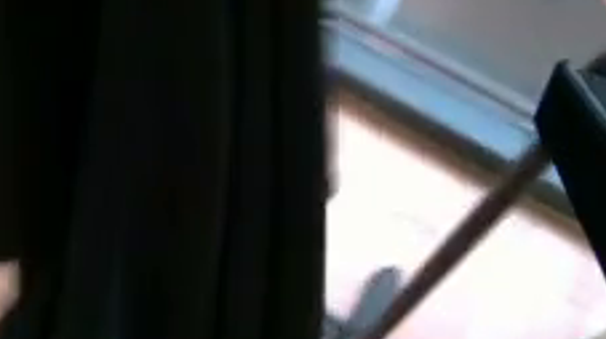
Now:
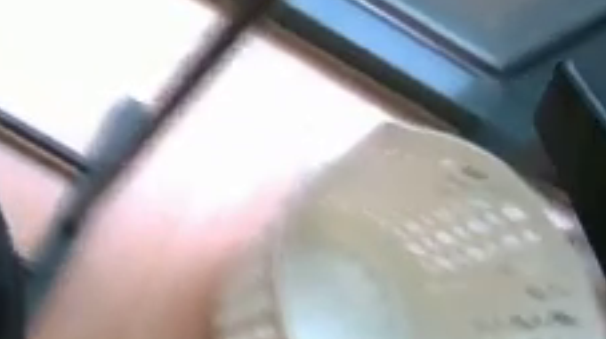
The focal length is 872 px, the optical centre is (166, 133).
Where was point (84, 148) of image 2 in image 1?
[346, 312]
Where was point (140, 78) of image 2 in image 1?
[399, 248]
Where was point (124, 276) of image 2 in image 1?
out of view
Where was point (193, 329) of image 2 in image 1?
out of view
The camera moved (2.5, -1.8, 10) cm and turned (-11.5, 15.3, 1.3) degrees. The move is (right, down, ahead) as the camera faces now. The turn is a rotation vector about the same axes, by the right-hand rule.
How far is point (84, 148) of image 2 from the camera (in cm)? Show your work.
Match in image 1: (346, 312)
Lens distortion: small
Without the rotation = (346, 312) rotated by (11.5, -15.3, -1.3) degrees = (111, 131)
Parallax in x = 111 - 84 = 27 px
Pixels from centre = 111 - 166 = -55 px
Depth = (focal length * move right - pixels from centre * move ahead) / parallax = (872 * 2.5 - (-55) * 10) / 27 = (2180 - (-550)) / 27 = 2730 / 27 = 101.1 cm
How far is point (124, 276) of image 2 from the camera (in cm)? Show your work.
Match in image 1: out of view, so can't triangulate
Depth ≈ 100.1 cm
